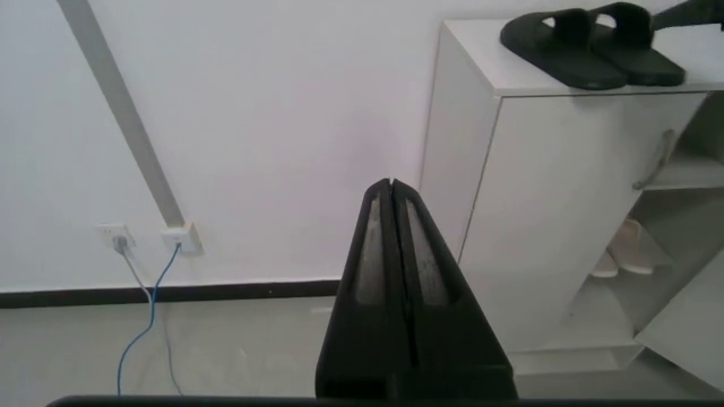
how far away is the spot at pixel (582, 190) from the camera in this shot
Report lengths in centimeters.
The camera is 47.8 centimeters from the spot at pixel (582, 190).
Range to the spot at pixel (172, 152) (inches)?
The depth is 27.0 inches.
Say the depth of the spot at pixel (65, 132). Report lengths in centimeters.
About 64.7 centimeters from the camera.
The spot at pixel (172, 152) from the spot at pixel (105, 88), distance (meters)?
Around 0.144 meters, point to point.
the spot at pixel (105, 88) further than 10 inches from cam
Yes
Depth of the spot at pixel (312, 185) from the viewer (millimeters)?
Estimated at 764 millimeters.
